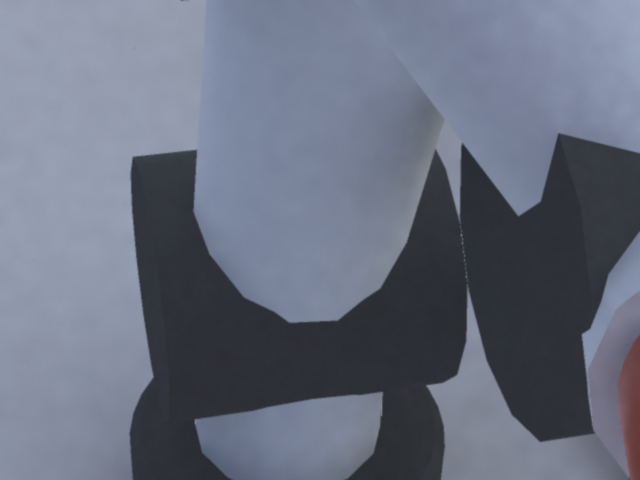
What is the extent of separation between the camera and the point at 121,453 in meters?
0.611

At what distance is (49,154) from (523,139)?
0.477 m

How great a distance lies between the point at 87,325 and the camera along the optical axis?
2.203 feet

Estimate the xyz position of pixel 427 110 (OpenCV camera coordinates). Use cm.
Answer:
(2.9, -3.5, 39.9)

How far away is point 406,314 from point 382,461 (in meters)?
0.094

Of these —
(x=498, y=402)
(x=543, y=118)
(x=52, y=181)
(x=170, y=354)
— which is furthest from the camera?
(x=52, y=181)

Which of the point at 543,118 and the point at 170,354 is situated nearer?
the point at 543,118

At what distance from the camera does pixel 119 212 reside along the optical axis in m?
0.737

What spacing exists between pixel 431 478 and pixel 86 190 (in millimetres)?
275

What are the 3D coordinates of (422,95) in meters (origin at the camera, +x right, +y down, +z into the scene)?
(0.027, -0.039, 0.390)

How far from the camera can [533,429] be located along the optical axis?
1.227 feet

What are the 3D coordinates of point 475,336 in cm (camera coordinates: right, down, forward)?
(7.2, 4.4, 67.3)

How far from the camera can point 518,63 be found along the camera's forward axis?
324 mm

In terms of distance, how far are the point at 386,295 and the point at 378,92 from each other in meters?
0.125

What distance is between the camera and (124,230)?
72.6 centimetres

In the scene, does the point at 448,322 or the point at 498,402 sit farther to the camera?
the point at 498,402

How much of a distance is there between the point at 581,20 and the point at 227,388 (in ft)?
0.721

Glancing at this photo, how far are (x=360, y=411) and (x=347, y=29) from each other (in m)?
0.221

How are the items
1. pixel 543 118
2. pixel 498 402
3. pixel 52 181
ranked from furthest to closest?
1. pixel 52 181
2. pixel 498 402
3. pixel 543 118

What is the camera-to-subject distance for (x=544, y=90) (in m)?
0.326

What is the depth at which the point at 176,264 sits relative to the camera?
47.5 centimetres

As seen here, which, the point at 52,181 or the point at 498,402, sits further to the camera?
the point at 52,181

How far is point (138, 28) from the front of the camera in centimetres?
87.5
